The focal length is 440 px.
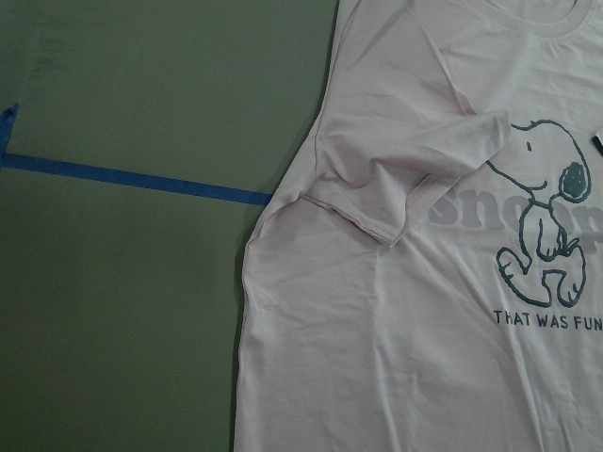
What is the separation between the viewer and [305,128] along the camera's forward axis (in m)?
0.349

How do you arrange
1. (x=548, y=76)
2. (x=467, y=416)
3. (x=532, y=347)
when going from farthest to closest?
1. (x=548, y=76)
2. (x=532, y=347)
3. (x=467, y=416)

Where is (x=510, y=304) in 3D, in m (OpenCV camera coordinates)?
(0.166, 0.061, 0.349)

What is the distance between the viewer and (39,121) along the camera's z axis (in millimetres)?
304

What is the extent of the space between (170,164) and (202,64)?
8.7cm

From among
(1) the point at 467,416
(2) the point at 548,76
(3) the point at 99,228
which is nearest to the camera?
(3) the point at 99,228

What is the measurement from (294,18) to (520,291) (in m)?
0.294

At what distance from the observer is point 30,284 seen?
0.278 m

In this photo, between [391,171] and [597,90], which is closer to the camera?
[391,171]

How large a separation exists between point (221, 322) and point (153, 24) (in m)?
0.235

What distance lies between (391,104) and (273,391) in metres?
0.246

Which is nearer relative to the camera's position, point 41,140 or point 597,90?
point 41,140

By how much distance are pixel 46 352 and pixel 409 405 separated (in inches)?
9.56

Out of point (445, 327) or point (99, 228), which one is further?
point (445, 327)

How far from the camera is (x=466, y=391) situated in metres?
0.322

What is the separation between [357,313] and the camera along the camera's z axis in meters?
0.318

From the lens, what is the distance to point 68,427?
10.40 inches

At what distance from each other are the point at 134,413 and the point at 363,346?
15.7 cm

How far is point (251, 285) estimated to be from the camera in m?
0.307

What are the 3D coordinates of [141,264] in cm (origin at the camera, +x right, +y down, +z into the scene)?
(-10.8, 2.4, 29.6)

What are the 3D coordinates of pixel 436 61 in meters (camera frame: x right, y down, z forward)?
(0.121, -0.150, 0.392)

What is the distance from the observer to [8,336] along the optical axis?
269mm

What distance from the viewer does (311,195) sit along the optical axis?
33.3cm
